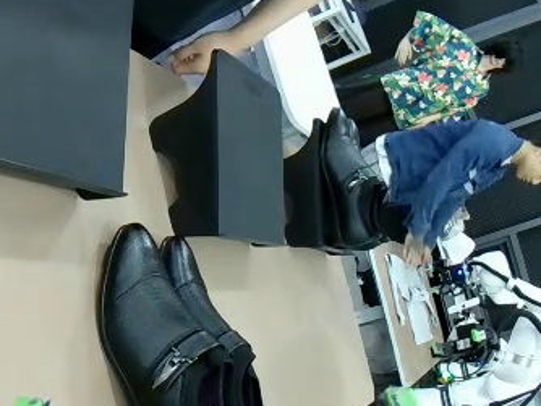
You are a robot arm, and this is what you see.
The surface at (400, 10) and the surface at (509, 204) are 213 cm apart.
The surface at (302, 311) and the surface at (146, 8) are 58 cm apart.
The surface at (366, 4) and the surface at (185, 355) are 560 cm apart.
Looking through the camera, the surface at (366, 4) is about 560 cm away.
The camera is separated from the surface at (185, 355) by 52 cm.
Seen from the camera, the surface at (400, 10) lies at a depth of 544 cm.
